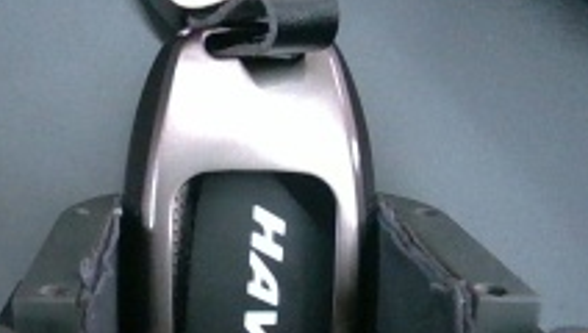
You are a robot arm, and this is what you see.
* **nearest to cam (pixel (x=542, y=267)|pixel (x=131, y=306)):** pixel (x=131, y=306)
* **nearest to cam (pixel (x=536, y=43)|the key fob at (x=248, y=303)):** key fob at (x=248, y=303)
* **nearest to cam (pixel (x=201, y=145)|pixel (x=112, y=31)):** pixel (x=201, y=145)
